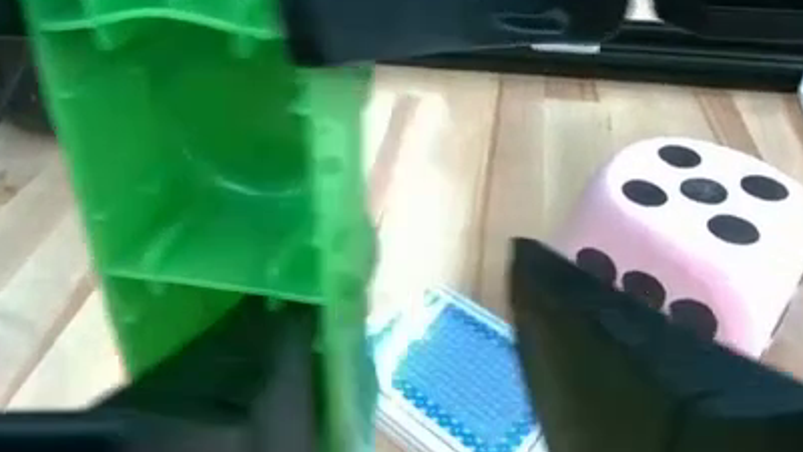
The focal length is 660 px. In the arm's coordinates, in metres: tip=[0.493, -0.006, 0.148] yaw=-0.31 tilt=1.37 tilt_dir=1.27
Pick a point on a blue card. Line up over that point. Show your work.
Blue card: pixel (458, 392)
Going straight down, the gripper lands at: (434, 278)
Gap right in the image: about 0.016 m
Gap up in the image: about 0.083 m (measured in the arm's xy plane; from this camera angle, the point appears below the landing spot)
Image right, in the arm's axes = (cos(yaw), sin(yaw)) = (cos(-0.31), sin(-0.31)) = (0.952, -0.305)
Image up, in the arm's axes = (-sin(yaw), cos(yaw)) = (0.305, 0.952)
Move = gap right * image right + gap up * image up = 0.016 * (0.952, -0.305) + 0.083 * (0.305, 0.952) = (0.041, 0.074) m
Goal = tip + move = (0.493, -0.006) + (0.041, 0.074) = (0.534, 0.068) m
Distance to move = sqrt(0.041^2 + 0.074^2) = 0.085 m
Lined up before moving (within 0.02 m)? 0.085 >= 0.02, so no
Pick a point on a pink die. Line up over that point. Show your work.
Pink die: pixel (697, 244)
Going straight down, the gripper lands at: (434, 278)
Gap right in the image: about 0.099 m
Gap up in the image: about 0.095 m
Image right, in the arm's axes = (cos(yaw), sin(yaw)) = (cos(-0.31), sin(-0.31)) = (0.952, -0.305)
Image up, in the arm's axes = (-sin(yaw), cos(yaw)) = (0.305, 0.952)
Move = gap right * image right + gap up * image up = 0.099 * (0.952, -0.305) + 0.095 * (0.305, 0.952) = (0.123, 0.060) m
Goal = tip + move = (0.493, -0.006) + (0.123, 0.060) = (0.616, 0.054) m
Distance to move = sqrt(0.123^2 + 0.060^2) = 0.137 m
Lined up before moving (within 0.02 m)? 0.137 >= 0.02, so no
